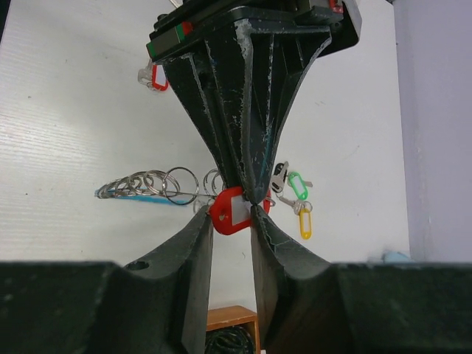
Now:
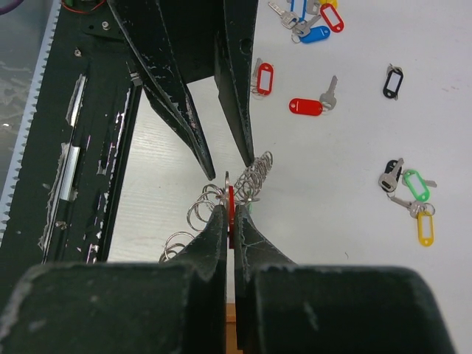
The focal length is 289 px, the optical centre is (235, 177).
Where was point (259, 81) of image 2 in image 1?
[154, 76]
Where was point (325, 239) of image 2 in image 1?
[224, 241]
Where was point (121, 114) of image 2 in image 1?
out of view
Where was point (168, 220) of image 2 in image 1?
[40, 236]
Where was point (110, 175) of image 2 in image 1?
out of view
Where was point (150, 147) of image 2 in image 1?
[10, 142]
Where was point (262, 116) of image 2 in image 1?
[159, 114]
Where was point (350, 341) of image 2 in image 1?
on the gripper
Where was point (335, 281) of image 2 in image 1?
on the gripper
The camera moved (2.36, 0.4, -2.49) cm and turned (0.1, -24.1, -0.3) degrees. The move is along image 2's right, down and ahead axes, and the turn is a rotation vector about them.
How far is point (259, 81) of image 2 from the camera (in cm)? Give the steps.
Match in image 1: (154, 76)
Lens distortion: small
With the camera's turn undone = (154, 76) rotated by (-0.1, 24.1, 0.3) degrees = (278, 79)
Parallax in x = 278 - 259 = 19 px
Pixels from centre = 278 - 235 = 43 px
Depth = (focal length * move right - pixels from centre * move ahead) / parallax = (289 * 2.36 - 43 * (-2.49)) / 19 = (682.04 - (-107.07)) / 19 = 789.11 / 19 = 41.5 cm
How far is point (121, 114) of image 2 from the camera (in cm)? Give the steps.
Match in image 1: out of view, so can't triangulate
Depth ≈ 38.3 cm
